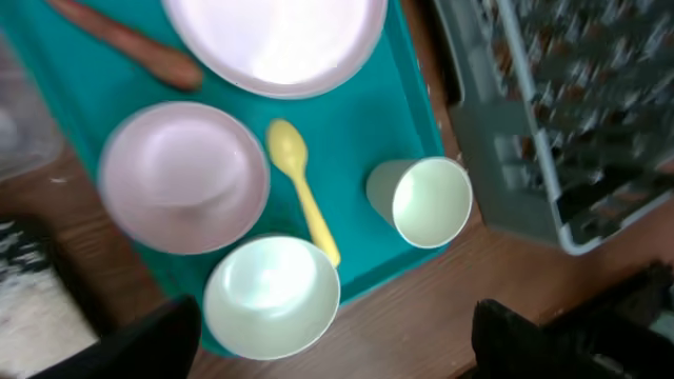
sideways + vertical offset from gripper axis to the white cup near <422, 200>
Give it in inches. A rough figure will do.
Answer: right by 3; down by 3
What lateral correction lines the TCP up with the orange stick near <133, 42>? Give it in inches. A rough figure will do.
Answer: left by 6
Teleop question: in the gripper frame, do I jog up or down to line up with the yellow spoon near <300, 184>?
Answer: down
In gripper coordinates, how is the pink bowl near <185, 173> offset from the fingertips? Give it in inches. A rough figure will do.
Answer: left by 5; down by 2; forward by 8
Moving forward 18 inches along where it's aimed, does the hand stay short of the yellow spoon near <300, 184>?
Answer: no
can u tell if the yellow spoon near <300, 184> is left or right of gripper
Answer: left
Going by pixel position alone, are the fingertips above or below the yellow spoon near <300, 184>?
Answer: below
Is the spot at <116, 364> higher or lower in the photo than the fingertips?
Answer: lower
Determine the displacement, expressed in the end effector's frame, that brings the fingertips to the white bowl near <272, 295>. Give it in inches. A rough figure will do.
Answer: left by 2; down by 6; forward by 7
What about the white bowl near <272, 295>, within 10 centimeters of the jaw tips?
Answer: no
